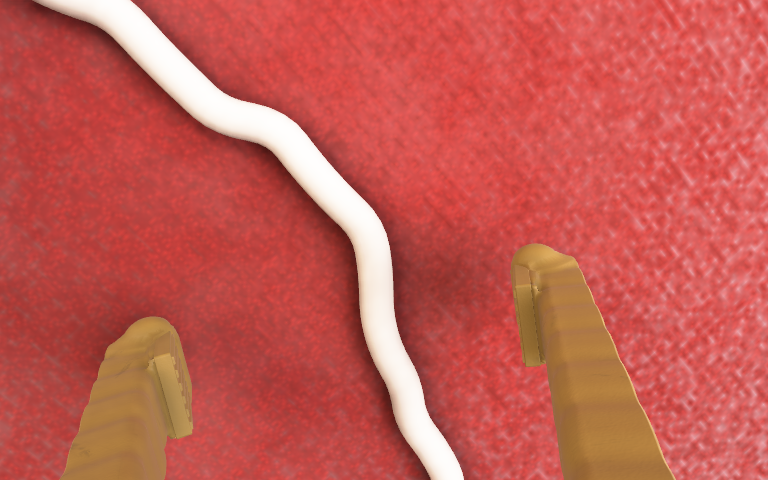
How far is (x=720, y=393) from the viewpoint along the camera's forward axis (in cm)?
28.9

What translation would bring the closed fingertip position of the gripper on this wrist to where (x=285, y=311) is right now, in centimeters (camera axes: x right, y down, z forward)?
(-3.3, -0.2, 2.0)

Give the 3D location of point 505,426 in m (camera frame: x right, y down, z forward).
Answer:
(0.064, 0.098, 0.276)

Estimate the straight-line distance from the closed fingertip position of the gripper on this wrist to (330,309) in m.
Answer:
0.026

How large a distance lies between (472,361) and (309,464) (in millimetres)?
97

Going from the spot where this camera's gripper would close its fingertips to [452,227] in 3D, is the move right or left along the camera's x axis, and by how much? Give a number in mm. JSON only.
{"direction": "right", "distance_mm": 47}

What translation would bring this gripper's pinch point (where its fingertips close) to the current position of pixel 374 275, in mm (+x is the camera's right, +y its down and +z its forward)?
(10, -20, 5)

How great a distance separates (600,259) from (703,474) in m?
0.144

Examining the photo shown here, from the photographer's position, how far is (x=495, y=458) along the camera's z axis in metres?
0.279

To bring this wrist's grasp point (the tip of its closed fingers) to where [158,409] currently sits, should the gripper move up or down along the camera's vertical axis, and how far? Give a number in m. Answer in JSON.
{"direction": "down", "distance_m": 0.021}

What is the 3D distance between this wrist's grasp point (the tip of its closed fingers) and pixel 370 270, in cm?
2.5

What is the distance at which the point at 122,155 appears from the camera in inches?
9.05

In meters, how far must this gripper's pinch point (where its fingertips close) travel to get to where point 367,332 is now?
0.017

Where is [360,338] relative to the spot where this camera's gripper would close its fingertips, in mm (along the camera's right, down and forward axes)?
(3, 12, 27)

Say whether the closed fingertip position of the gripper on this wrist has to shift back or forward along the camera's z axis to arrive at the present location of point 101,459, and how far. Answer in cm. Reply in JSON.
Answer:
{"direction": "back", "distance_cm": 10.3}

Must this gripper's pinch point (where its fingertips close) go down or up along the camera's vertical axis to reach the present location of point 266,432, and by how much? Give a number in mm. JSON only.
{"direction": "down", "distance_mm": 59}

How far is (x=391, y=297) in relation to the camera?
0.242 metres

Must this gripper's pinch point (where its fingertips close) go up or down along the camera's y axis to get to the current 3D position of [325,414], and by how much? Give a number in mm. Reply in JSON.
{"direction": "down", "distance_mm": 51}

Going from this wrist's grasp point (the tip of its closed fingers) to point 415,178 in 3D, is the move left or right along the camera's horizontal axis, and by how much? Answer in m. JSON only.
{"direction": "right", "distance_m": 0.029}

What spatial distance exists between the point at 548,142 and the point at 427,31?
7.7 centimetres
